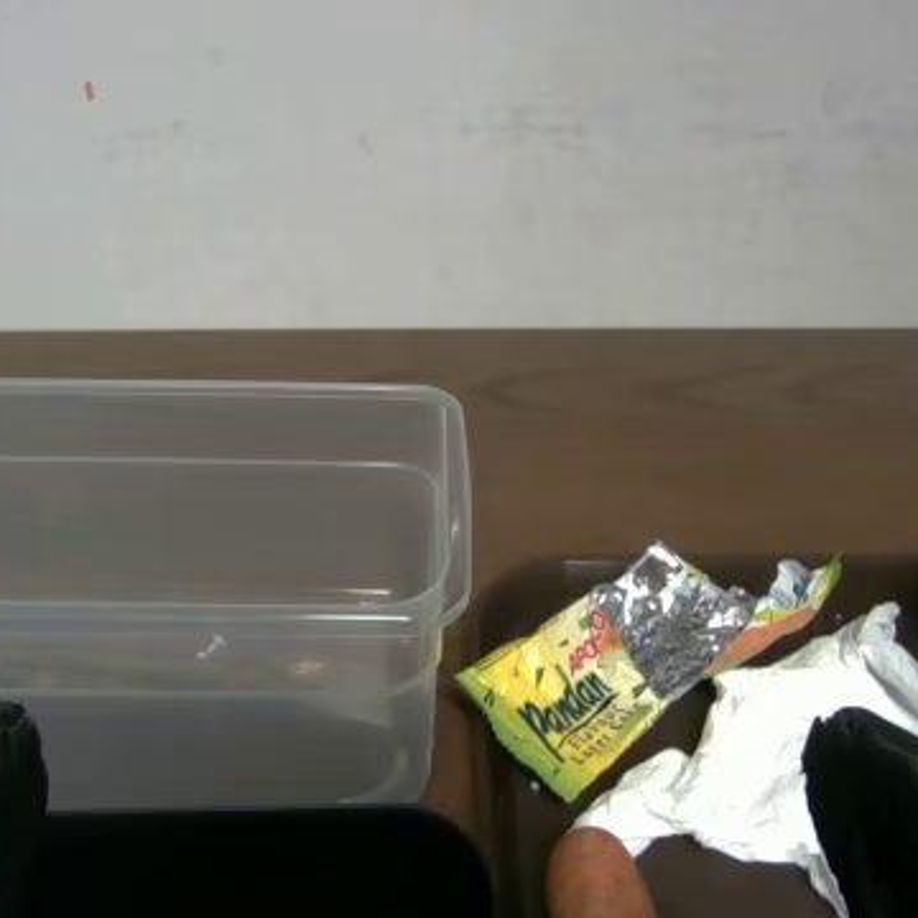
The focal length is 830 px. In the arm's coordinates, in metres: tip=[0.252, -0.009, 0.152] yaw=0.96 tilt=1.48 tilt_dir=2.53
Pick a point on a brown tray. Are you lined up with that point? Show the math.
Brown tray: at (692, 875)
Going straight down, the gripper lands: below the picture
Offset right in the picture ≈ 0.085 m
Offset up in the picture ≈ 0.085 m
Picture right, in the arm's axes = (cos(yaw), sin(yaw)) = (cos(0.96), sin(0.96)) = (0.574, 0.819)
Picture up, in the arm's axes = (-sin(yaw), cos(yaw)) = (-0.819, 0.574)
Move = offset right × picture right + offset up × picture up = 0.085 × (0.574, 0.819) + 0.085 × (-0.819, 0.574) = (-0.021, 0.118) m
Goal = tip + move = (0.252, -0.009) + (-0.021, 0.118) = (0.231, 0.109) m
Distance to move = √((-0.021)² + 0.118²) = 0.120 m
Lined up (within 0.02 m)? 0.120 ≥ 0.02, so no
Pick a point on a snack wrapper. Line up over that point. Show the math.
Snack wrapper: at (575, 687)
Going straight down, the gripper lands: below the picture
Offset right in the picture ≈ 0.058 m
Offset up in the picture ≈ 0.153 m
Picture right, in the arm's axes = (cos(yaw), sin(yaw)) = (cos(0.96), sin(0.96)) = (0.574, 0.819)
Picture up, in the arm's axes = (-sin(yaw), cos(yaw)) = (-0.819, 0.574)
Move = offset right × picture right + offset up × picture up = 0.058 × (0.574, 0.819) + 0.153 × (-0.819, 0.574) = (-0.092, 0.135) m
Goal = tip + move = (0.252, -0.009) + (-0.092, 0.135) = (0.160, 0.126) m
Distance to move = √((-0.092)² + 0.135²) = 0.163 m
Lined up already (within 0.02 m)? 0.163 ≥ 0.02, so no
